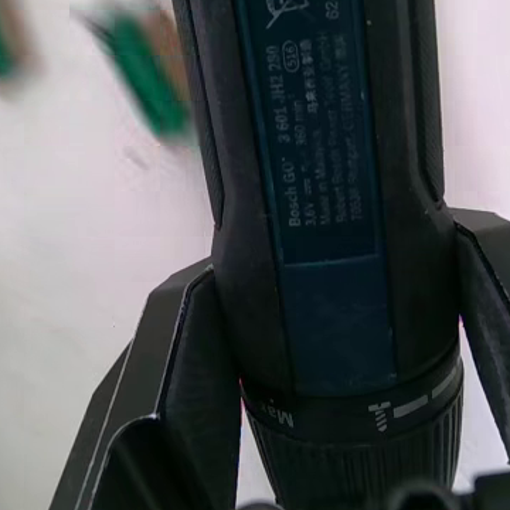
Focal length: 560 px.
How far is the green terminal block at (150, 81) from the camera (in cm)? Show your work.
Physical size ≈ 4.5 cm
Edges: (108, 10), (182, 133)
Size in pixels = √((182 - 108)² + (133 - 10)²) = 144 px
Depth = focal length × physical size / size in pixels = 560 × 4.5 / 144 = 17.5 cm
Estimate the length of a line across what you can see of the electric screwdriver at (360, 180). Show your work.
Physical size ≈ 3.2 cm
Edges: (209, 193), (442, 173)
Size in pixels = √((442 - 209)² + (193 - 173)²) = 234 px
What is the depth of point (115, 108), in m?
0.187
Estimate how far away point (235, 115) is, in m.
0.070
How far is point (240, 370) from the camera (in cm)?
8.9
